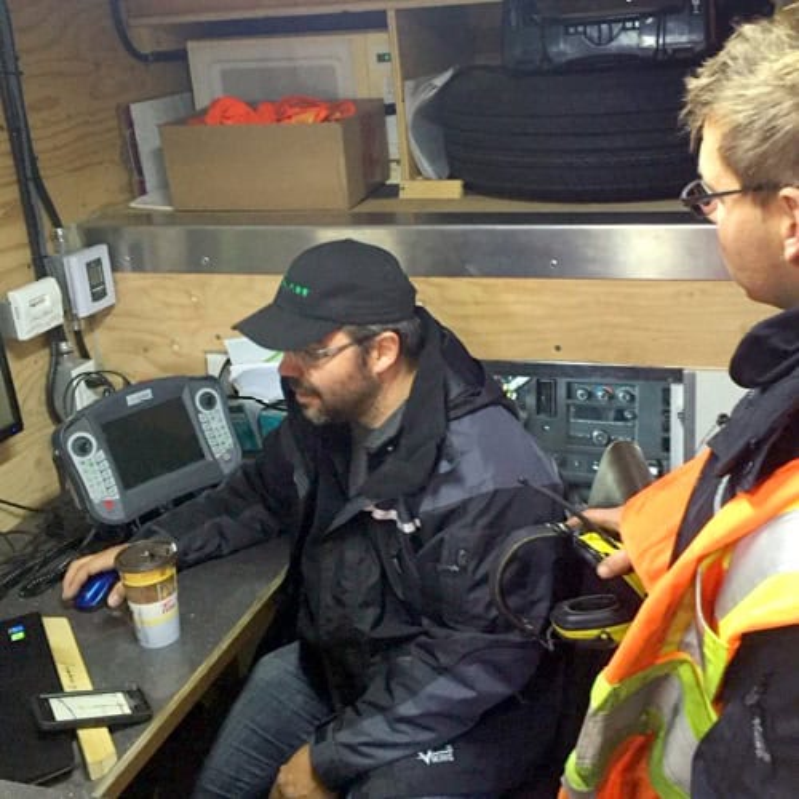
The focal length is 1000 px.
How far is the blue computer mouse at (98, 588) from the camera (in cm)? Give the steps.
Edge pixels: (110, 570), (84, 611)
True size across the view ≈ 7.2 cm
Apparent size = √((110 - 84)² + (611 - 570)²) = 49 px
Distance from the camera = focal length · true size / apparent size = 1000 · 7.2 / 49 = 146.9 cm
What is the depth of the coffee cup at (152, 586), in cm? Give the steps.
Edge pixels: (146, 539), (151, 650)
True size across the view ≈ 14.7 cm
Apparent size = √((151 - 146)² + (650 - 539)²) = 111 px
Distance from the camera = focal length · true size / apparent size = 1000 · 14.7 / 111 = 132.4 cm
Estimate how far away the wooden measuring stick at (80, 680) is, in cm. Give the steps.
Edge pixels: (58, 616), (105, 775)
True size across the view ≈ 21.4 cm
Apparent size = √((105 - 58)² + (775 - 616)²) = 166 px
Distance from the camera = focal length · true size / apparent size = 1000 · 21.4 / 166 = 128.9 cm
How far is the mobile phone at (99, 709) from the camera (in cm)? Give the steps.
Edge pixels: (34, 713), (150, 705)
True size across the view ≈ 14.0 cm
Apparent size = √((150 - 34)² + (713 - 705)²) = 116 px
Distance from the camera = focal length · true size / apparent size = 1000 · 14.0 / 116 = 120.7 cm
